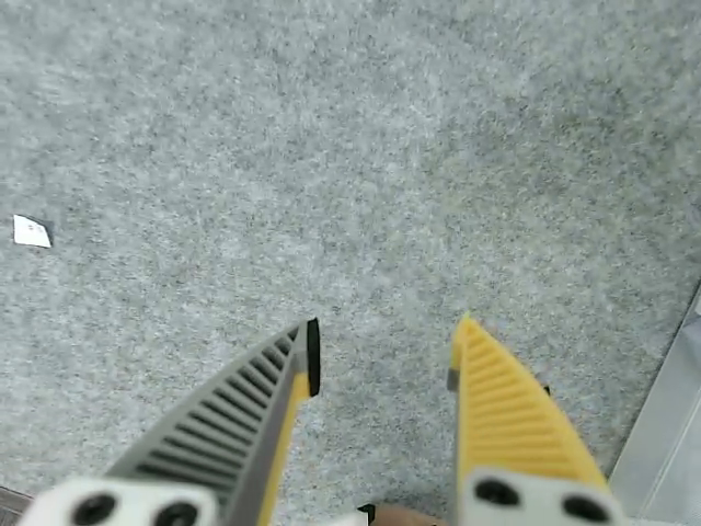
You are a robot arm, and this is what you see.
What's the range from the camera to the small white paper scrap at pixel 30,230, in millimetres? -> Roughly 203 millimetres from the viewpoint.
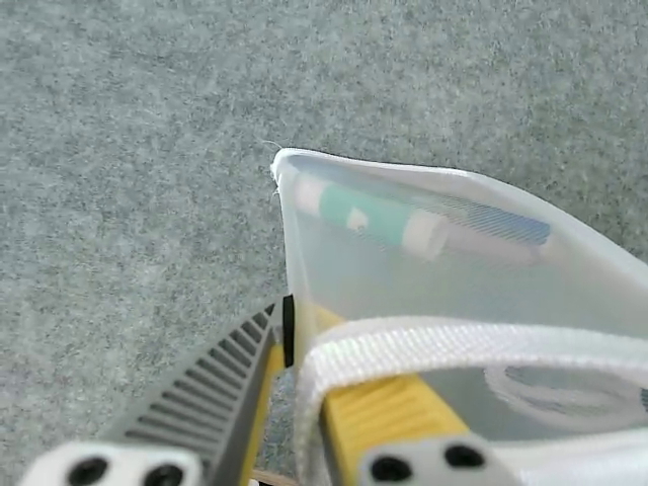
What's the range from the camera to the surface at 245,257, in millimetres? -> Roughly 284 millimetres from the viewpoint.
